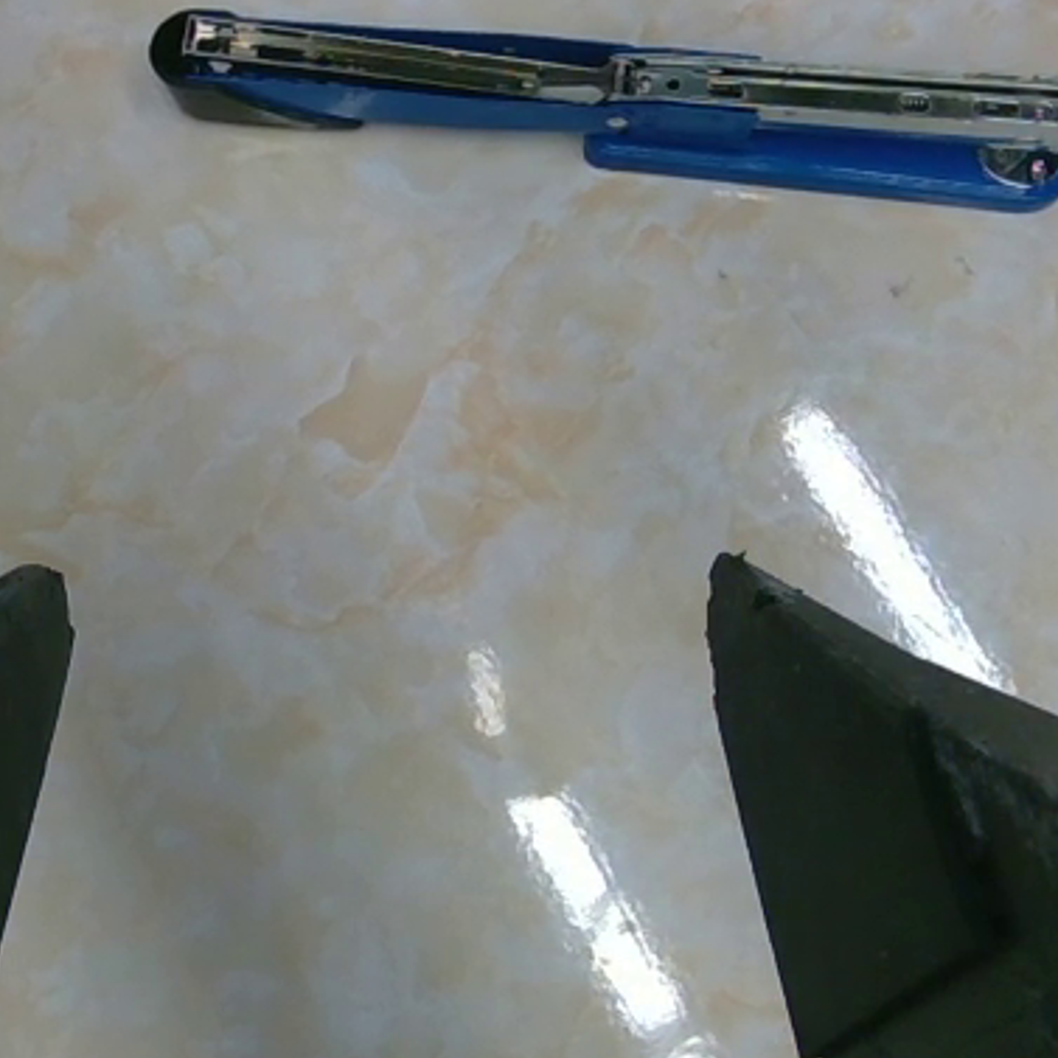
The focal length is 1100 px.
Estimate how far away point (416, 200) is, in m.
0.351
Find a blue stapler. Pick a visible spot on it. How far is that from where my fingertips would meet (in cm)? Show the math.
Where the fingertips would meet: at (380, 592), depth: about 14.9 cm
Blue stapler: at (986, 141), depth: about 32.9 cm
Ahead = object depth - fingertip depth = 32.9 - 14.9 = 18.0 cm
Right of the fingertips: about 18.5 cm
Down from the fingertips: about -11.3 cm
Total distance = sqrt(ahead^2 + right^2 + down^2) = sqrt(18.0^2 + 18.5^2 + (-11.3)^2) = 28.2 cm
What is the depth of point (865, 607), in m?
0.322
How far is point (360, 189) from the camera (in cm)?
35.3
